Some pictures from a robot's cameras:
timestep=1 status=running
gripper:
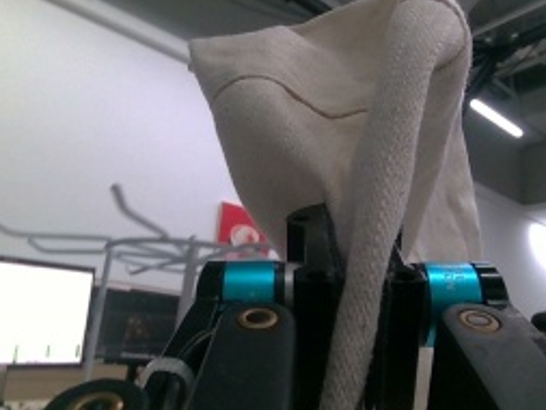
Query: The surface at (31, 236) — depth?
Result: It's roughly 2.82 m from the lens.
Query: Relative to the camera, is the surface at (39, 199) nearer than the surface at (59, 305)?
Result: No.
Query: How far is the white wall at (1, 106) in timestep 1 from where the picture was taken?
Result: About 2.87 m from the camera.
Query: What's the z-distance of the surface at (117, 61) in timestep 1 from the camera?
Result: 3.32 m or so.
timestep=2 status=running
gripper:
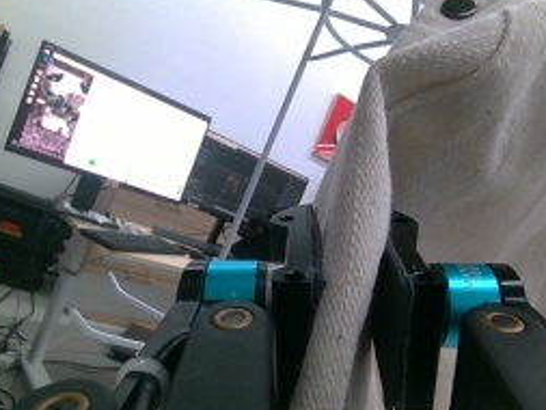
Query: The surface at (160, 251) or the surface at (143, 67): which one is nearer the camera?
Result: The surface at (160, 251) is the nearer one.
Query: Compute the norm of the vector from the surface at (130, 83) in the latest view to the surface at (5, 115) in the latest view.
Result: Best guess: 1.42 m.
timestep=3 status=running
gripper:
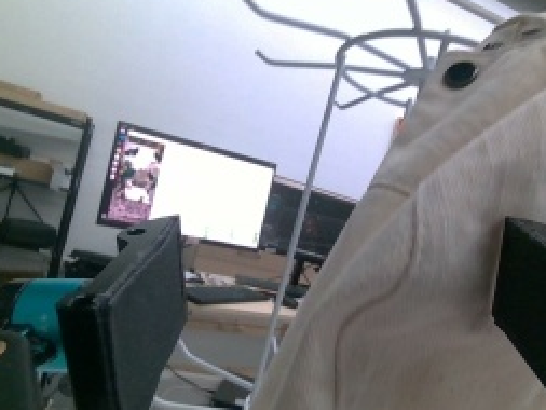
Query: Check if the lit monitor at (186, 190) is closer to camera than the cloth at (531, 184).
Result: No.
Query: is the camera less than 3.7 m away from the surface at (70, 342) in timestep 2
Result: Yes.
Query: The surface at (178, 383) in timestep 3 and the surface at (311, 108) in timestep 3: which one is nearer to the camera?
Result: The surface at (178, 383) in timestep 3, it seems.
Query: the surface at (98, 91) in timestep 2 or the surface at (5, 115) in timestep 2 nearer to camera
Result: The surface at (98, 91) in timestep 2 sits closer.
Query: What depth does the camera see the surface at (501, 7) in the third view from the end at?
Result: About 3.76 m.
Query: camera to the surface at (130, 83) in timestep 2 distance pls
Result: Close to 1.68 m.
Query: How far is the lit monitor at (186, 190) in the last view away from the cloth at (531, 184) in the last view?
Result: approx 1.69 m
